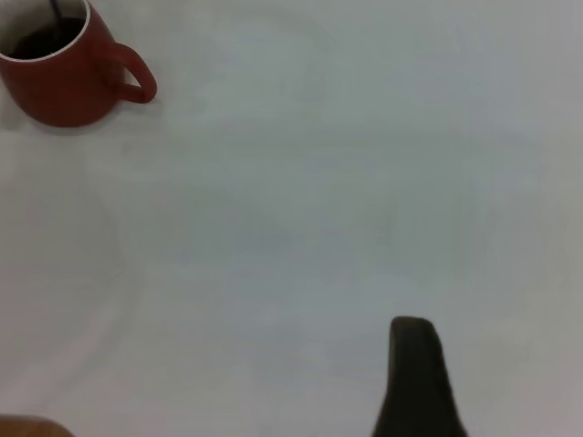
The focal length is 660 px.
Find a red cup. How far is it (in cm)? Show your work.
Position in the image: (70, 87)
Endpoints: (8, 88), (109, 33)
Apparent size = sqrt((109 - 8)**2 + (88 - 33)**2) = 115 px
Real size ~ 9.1 cm
Distance = focal length * real size / apparent size = 660 * 9.1 / 115 = 52.2 cm
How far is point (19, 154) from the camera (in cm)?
55.7
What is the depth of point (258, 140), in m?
0.561
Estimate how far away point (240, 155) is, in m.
0.553
